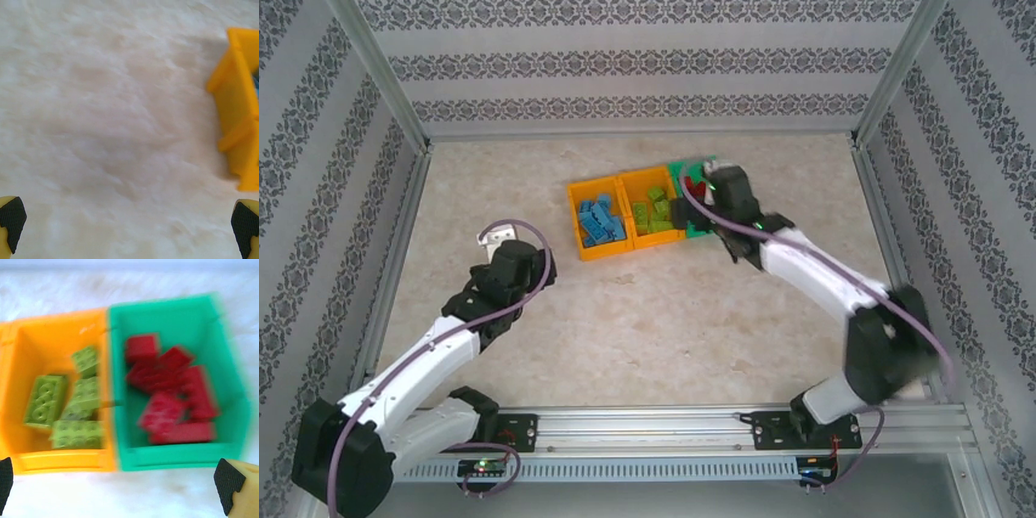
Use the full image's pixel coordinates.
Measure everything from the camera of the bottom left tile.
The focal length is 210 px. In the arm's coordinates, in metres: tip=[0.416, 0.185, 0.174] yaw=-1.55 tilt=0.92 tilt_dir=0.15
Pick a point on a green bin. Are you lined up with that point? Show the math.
Green bin: at (177, 456)
Going straight down, the gripper lands at: (136, 485)
Gap right in the picture ≈ 0.044 m
Gap up in the picture ≈ 0.023 m
Picture right, in the arm's axes = (cos(yaw), sin(yaw)) = (cos(-1.55), sin(-1.55)) = (0.021, -1.000)
Picture up, in the arm's axes = (-sin(yaw), cos(yaw)) = (1.000, 0.021)
Move = gap right * picture right + gap up * picture up = 0.044 * (0.021, -1.000) + 0.023 * (1.000, 0.021) = (0.024, -0.044) m
Goal = tip + move = (0.416, 0.185) + (0.024, -0.044) = (0.440, 0.141) m
Distance to move = sqrt(0.024^2 + (-0.044)^2) = 0.050 m
Lined up (within 0.02 m)? 0.050 >= 0.02, so no
